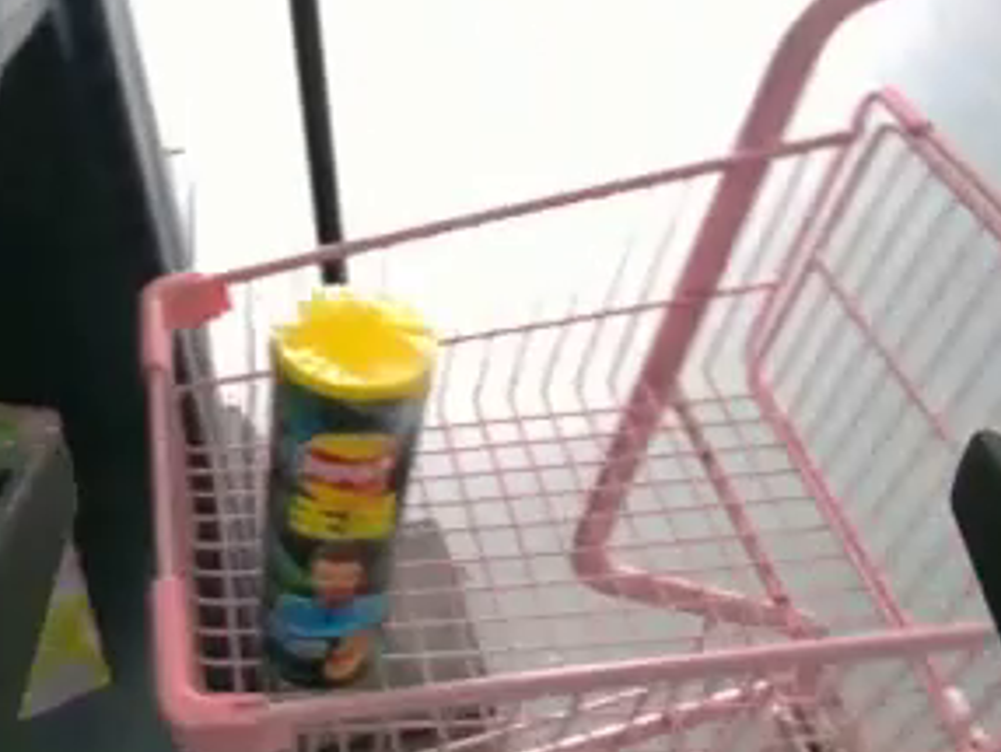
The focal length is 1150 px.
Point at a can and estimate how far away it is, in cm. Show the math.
Location: (341, 484)
Opposite edges: (268, 476), (405, 504)
Size in the image = √((405 - 268)² + (504 - 476)²) = 140 px
Physical size ≈ 6.2 cm
Distance = focal length × physical size / size in the image = 1150 × 6.2 / 140 = 50.9 cm
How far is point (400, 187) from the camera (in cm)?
219.0
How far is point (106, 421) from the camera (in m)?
0.836
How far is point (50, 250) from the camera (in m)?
0.744
